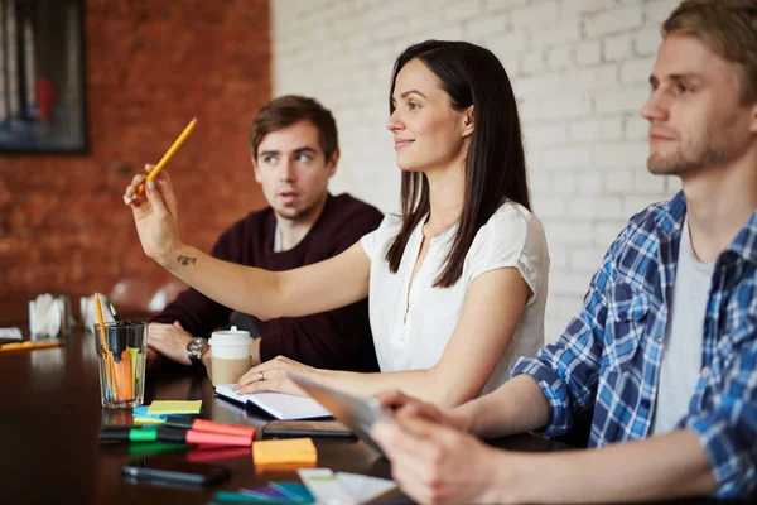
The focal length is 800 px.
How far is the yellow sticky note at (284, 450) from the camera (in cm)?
109.7
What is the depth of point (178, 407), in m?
1.37
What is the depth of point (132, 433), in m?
1.19
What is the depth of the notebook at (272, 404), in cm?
137.8
